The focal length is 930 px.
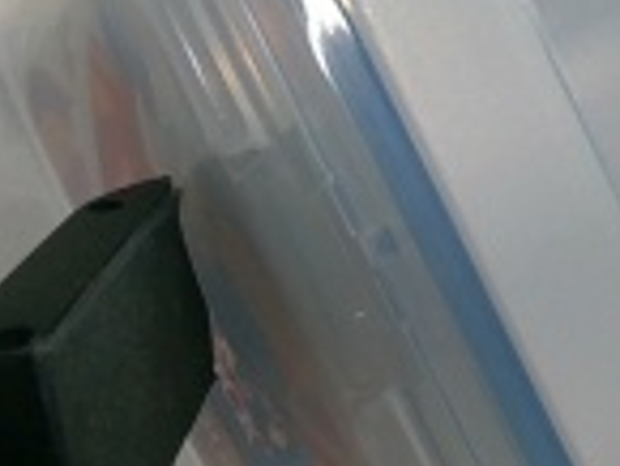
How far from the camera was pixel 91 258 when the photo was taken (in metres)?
0.08

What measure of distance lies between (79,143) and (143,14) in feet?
0.12

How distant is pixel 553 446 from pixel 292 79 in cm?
3.8

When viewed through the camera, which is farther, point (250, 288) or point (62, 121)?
point (62, 121)

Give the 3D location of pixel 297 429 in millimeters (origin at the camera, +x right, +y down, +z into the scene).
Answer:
(-1, 21, 98)

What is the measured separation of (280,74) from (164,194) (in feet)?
0.07

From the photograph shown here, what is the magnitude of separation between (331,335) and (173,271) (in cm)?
1.8

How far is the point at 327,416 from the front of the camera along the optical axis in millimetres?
95

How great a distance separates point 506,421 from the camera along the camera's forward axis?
2.96 inches

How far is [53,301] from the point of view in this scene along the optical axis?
7.7cm

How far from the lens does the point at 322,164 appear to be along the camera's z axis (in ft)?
0.26

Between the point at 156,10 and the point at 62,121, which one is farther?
the point at 62,121

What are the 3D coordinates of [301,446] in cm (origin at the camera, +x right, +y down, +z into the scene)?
(-0.1, 2.3, 9.9)

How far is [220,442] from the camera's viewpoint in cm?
12.1

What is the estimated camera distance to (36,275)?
3.20 inches

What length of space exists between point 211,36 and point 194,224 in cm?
2.1

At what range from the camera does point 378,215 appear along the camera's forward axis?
7.6 centimetres

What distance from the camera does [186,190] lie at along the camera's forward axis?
94 millimetres

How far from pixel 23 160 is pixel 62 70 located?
1.7cm

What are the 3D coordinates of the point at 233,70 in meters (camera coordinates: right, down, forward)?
(-0.006, -0.014, 0.082)
